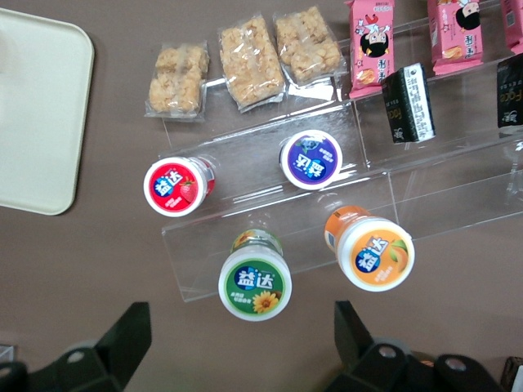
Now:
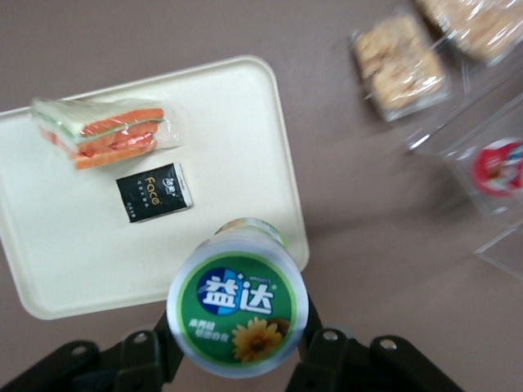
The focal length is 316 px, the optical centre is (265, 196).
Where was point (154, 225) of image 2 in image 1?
out of view
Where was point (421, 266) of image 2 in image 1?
[161, 249]
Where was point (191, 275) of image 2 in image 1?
out of view
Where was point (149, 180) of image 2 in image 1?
out of view
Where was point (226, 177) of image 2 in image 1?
[30, 114]
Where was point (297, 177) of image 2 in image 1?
[87, 138]
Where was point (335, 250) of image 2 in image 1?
[98, 209]
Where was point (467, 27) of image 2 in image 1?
[236, 74]
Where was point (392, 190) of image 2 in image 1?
hidden
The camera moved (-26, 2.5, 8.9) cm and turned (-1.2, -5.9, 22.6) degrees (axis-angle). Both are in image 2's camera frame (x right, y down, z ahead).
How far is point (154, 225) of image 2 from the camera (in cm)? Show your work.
In image 1: out of view, so can't triangulate
Depth ≈ 39.7 cm
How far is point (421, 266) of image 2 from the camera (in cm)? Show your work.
In image 1: (161, 249)
Lens distortion: small
Without the rotation = (161, 249) rotated by (1.2, 5.9, -22.6) degrees = (222, 270)
Parallax in x = 222 - 421 = -199 px
Pixels from centre = 222 - 265 = -43 px
Depth = (focal length × move right - pixels from centre × move ahead) / parallax = (316 × (-26) - (-43) × 8.9) / (-199) = (-8216 - (-382.7)) / (-199) = -7833.3 / (-199) = 39.4 cm
